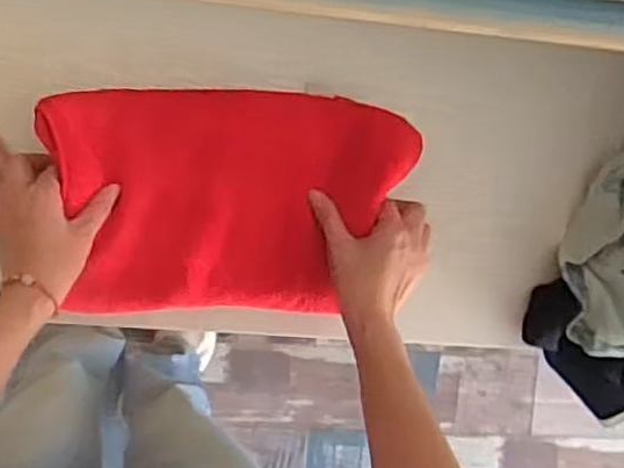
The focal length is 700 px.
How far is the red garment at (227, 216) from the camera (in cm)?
58.7
